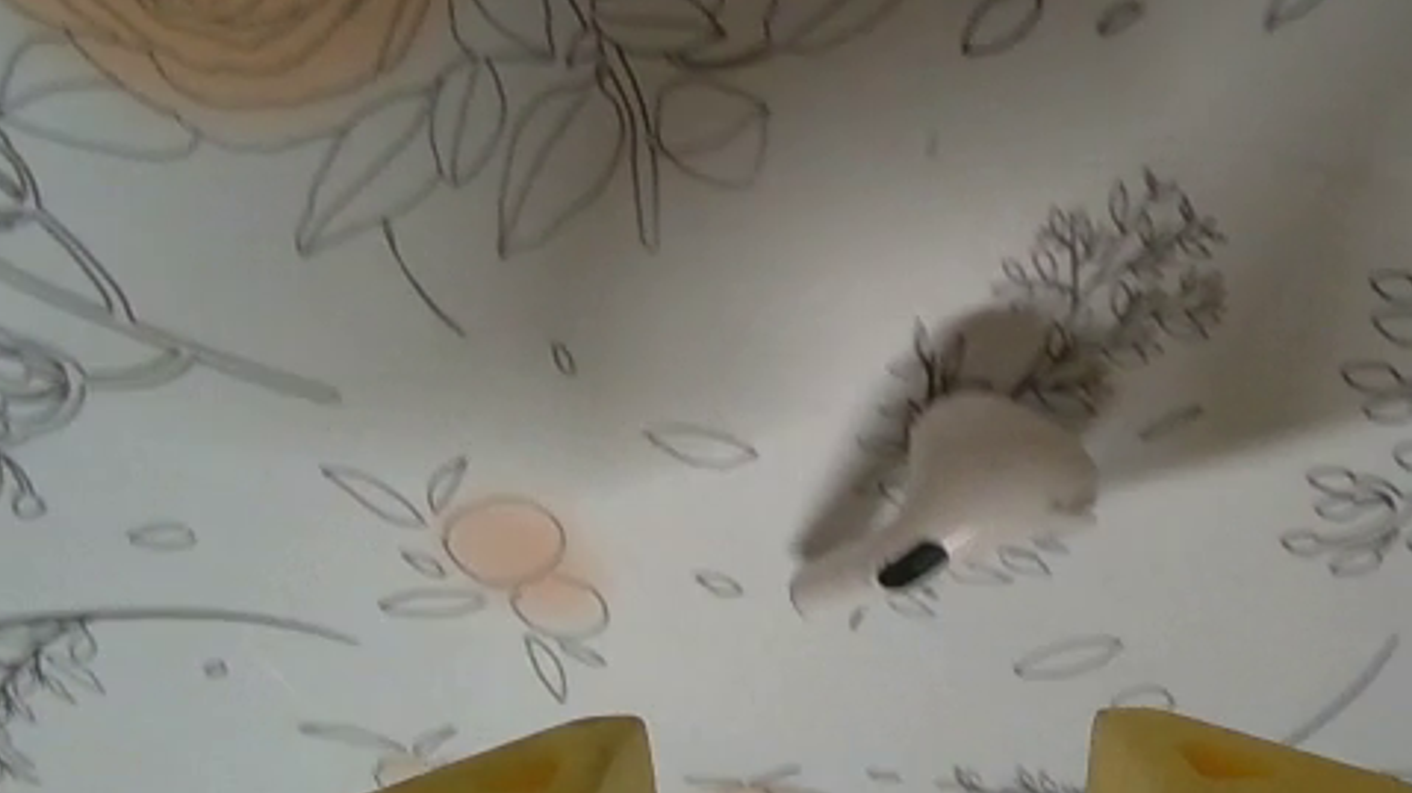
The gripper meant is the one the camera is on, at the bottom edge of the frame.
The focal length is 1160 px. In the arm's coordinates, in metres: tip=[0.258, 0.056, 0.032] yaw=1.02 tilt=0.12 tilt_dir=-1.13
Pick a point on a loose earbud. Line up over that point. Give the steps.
Loose earbud: at (983, 476)
Going straight down, the gripper lands at: (882, 579)
Offset right in the picture ~ 0.009 m
Offset up in the picture ~ 0.020 m
Picture right, in the arm's axes = (cos(yaw), sin(yaw)) = (cos(1.02), sin(1.02)) = (0.523, 0.852)
Picture up, in the arm's axes = (-sin(yaw), cos(yaw)) = (-0.852, 0.523)
Move = offset right * picture right + offset up * picture up = 0.009 * (0.523, 0.852) + 0.020 * (-0.852, 0.523) = (-0.012, 0.018) m
New position = tip + move = (0.258, 0.056) + (-0.012, 0.018) = (0.246, 0.074) m
Length of the move = sqrt((-0.012)**2 + 0.018**2) = 0.022 m
Lined up to begin with (within 0.02 m)? 0.022 >= 0.02, so no
